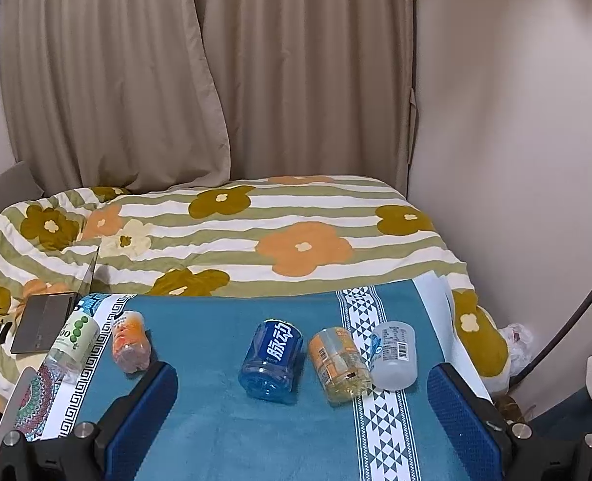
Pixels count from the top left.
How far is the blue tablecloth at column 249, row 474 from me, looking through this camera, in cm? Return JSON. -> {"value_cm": 24.9}
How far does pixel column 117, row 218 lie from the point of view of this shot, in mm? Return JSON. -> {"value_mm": 1153}
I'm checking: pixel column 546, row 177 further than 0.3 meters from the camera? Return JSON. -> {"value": true}
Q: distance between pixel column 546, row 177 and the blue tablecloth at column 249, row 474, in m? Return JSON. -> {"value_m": 0.934}
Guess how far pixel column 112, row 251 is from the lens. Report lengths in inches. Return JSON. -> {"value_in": 38.1}
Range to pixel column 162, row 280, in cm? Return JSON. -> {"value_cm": 82.5}
